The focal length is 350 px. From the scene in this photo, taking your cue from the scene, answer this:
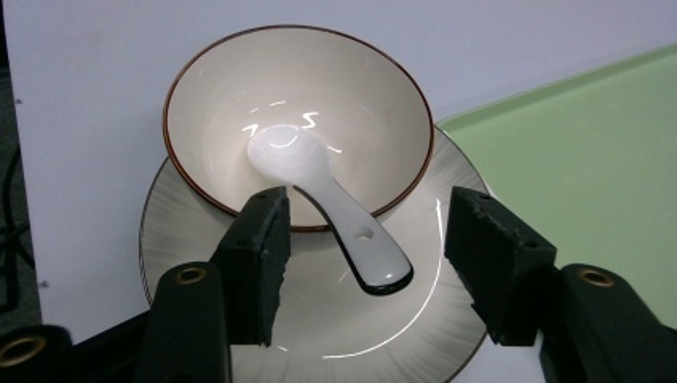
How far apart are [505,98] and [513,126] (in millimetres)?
24

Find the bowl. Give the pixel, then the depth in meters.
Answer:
(241,120), 0.189 meters

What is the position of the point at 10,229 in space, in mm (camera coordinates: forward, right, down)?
(801, -764, 87)

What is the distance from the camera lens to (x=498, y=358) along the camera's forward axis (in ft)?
0.606

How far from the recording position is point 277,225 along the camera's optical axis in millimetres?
84

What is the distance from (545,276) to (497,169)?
0.194 meters

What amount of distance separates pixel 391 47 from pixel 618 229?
8.62 inches

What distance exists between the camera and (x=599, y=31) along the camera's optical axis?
369 mm

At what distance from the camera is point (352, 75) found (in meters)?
0.185

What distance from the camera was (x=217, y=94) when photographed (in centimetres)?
17.2

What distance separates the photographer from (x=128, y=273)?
177mm

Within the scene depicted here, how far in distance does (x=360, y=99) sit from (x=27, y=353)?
165 mm

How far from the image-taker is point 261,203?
0.089 meters

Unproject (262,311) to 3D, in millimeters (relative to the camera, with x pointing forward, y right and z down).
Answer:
(72, -16, 25)

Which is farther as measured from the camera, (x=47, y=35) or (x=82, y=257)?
(x=47, y=35)

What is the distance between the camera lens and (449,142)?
8.32 inches

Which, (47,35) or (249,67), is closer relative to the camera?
(249,67)

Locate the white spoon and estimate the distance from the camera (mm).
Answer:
(336, 213), 121 mm

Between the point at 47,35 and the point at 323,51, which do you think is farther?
the point at 47,35
